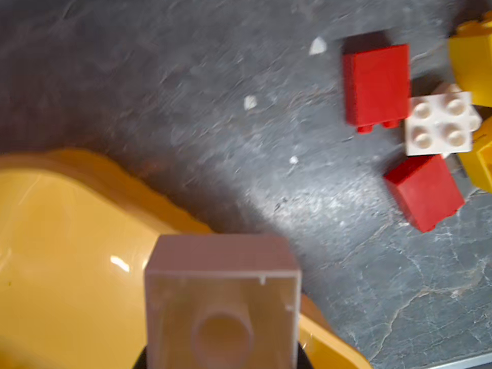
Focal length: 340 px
- Jaw opening for the red lego at (422, 184)? Reply in plain English.
- Roughly 3.5 cm.
- What is the depth value of the red lego at (422, 184)? Reply in plain English.
- Maybe 20.8 cm.
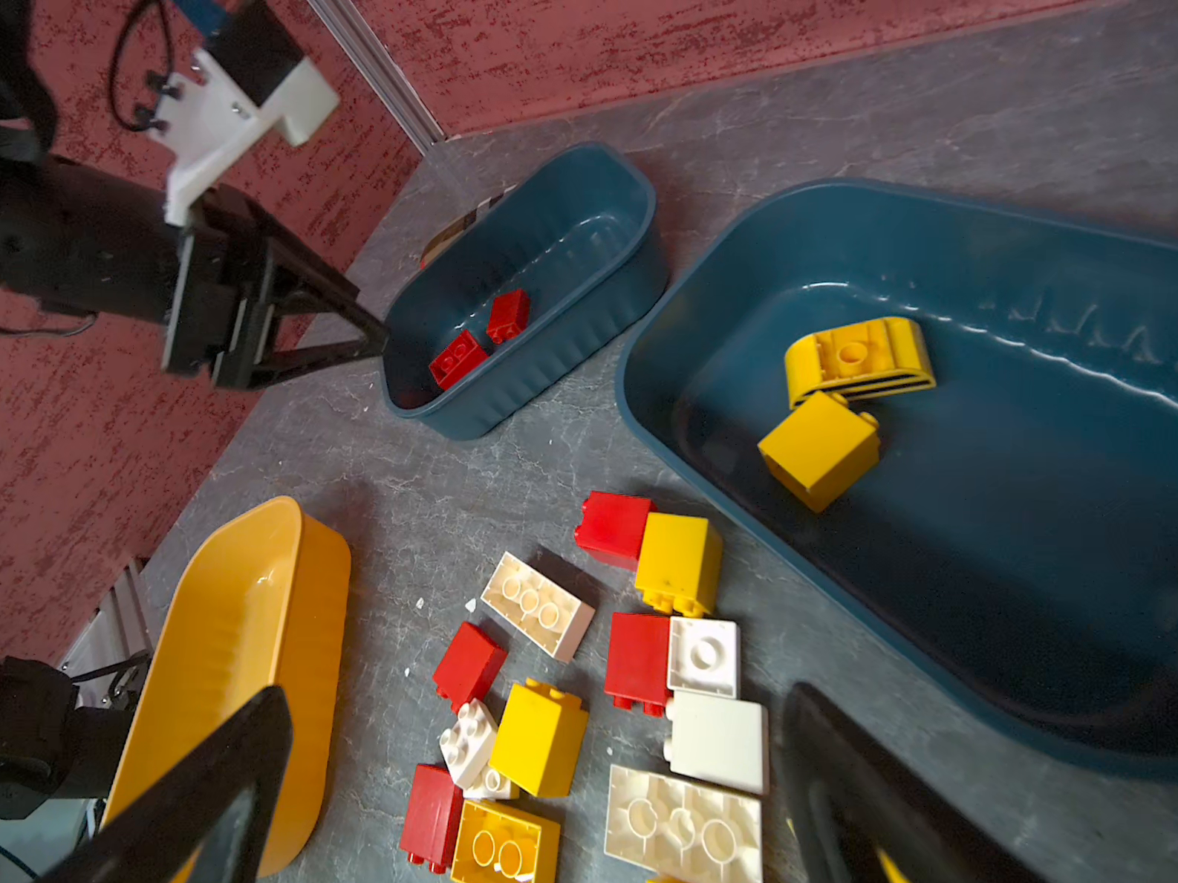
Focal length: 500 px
- Jaw opening for the studded yellow brick at (680, 555)? Reply in plain English.
- Roughly 4.0 cm.
- What is the depth value of the studded yellow brick at (680, 555)? Reply in plain English.
- Maybe 24.9 cm.
